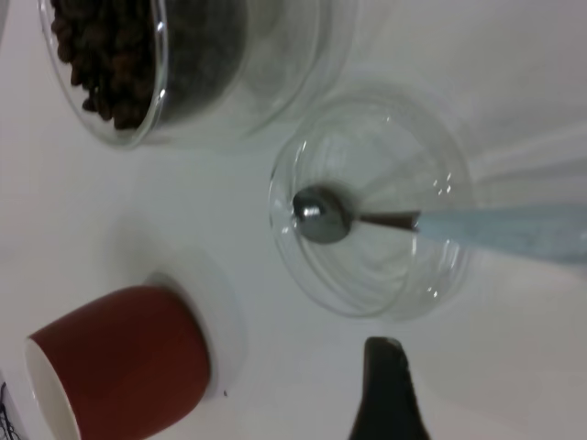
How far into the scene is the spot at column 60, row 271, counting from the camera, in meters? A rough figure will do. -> 0.52 m
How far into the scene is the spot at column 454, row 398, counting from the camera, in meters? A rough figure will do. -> 0.21 m
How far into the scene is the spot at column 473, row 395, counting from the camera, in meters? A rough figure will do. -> 0.21 m
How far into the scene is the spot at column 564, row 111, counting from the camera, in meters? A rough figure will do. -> 0.16 m
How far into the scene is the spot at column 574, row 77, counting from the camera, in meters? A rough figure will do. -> 0.15 m
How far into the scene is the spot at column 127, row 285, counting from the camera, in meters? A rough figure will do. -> 0.41 m
